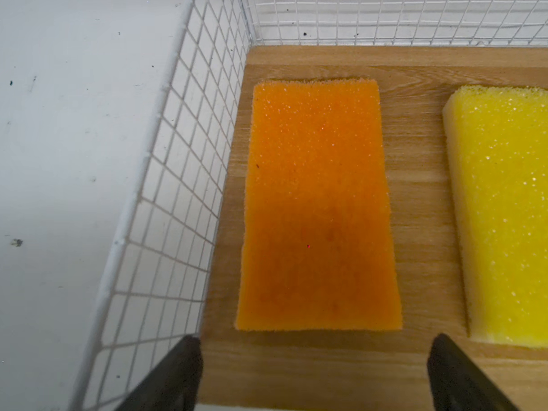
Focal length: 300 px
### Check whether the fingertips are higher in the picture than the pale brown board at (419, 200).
No.

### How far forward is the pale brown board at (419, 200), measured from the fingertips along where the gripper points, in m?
0.075 m or so.

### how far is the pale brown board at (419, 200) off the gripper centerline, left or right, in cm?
Approximately 5.8 cm to the right.

